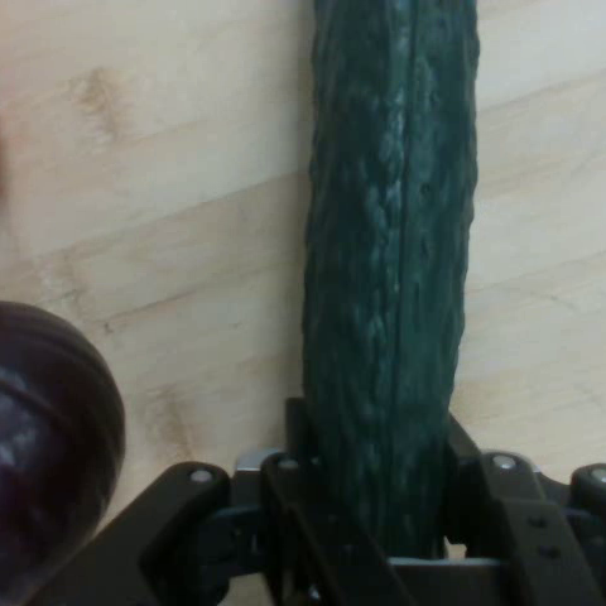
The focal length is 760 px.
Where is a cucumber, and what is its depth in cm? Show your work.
Position in the image: (395, 62)
Opposite edges: (306, 273), (464, 279)
Apparent size = √((464 - 306)² + (279 - 273)²) = 158 px
Real size ≈ 3.2 cm
Distance from the camera = focal length · real size / apparent size = 760 · 3.2 / 158 = 15.4 cm
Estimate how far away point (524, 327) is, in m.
0.22
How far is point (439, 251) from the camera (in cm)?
14.8
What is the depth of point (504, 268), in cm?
22.0
